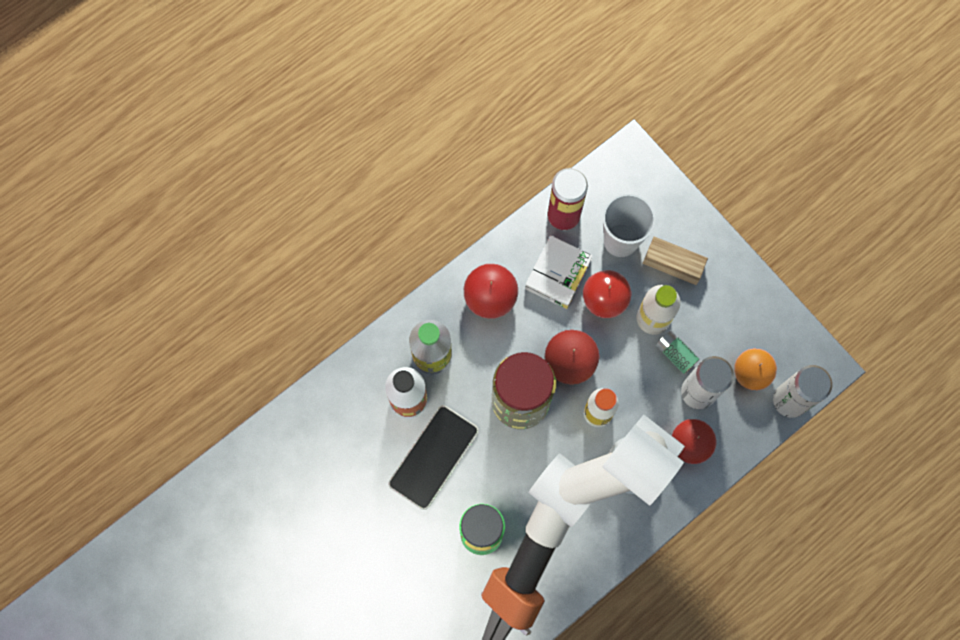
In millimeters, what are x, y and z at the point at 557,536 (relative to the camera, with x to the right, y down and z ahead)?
(96, 267, 1479)

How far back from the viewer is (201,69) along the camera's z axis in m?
2.593

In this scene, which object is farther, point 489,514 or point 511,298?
point 511,298

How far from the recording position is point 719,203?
2.520 metres

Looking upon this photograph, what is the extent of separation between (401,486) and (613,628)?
29.21 inches

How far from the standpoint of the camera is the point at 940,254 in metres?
2.494

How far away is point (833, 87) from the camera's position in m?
2.588

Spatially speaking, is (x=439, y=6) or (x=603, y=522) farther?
(x=439, y=6)

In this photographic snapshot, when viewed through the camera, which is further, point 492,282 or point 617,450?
point 492,282

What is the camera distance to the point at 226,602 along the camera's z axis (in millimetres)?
1726

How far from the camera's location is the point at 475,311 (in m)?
1.790

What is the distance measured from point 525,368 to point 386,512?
0.311 metres

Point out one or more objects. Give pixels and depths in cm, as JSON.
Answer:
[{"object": "jar", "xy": [481, 529], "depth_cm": 161.2}, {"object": "bottle", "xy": [658, 309], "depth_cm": 173.0}]

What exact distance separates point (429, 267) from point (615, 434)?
31.77 inches

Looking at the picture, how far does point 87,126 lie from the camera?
2.558 metres

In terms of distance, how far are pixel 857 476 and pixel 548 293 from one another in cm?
92.2

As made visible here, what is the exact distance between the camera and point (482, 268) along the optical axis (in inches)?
70.26

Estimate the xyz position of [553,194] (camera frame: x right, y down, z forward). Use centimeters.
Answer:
(10.8, -18.4, 175.7)
